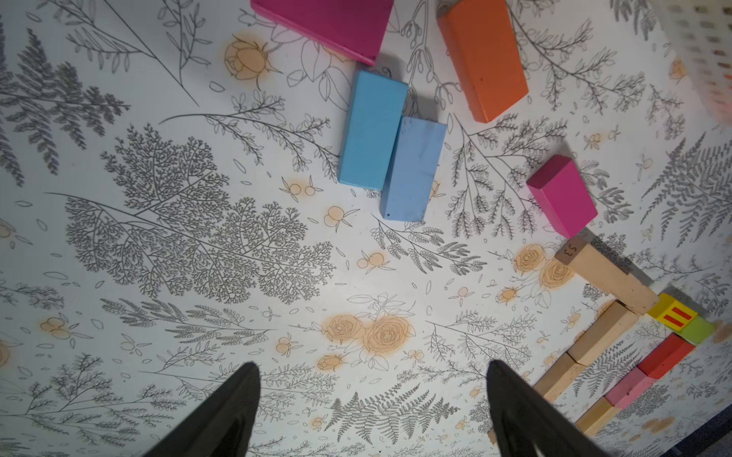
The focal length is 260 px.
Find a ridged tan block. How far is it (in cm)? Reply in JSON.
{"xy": [614, 322], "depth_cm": 27.3}
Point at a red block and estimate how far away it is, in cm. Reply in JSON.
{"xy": [659, 364], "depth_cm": 33.2}
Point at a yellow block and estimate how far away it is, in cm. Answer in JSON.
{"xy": [672, 313], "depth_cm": 28.5}
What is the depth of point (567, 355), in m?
0.297
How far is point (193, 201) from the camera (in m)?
0.154
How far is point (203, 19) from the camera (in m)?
0.122
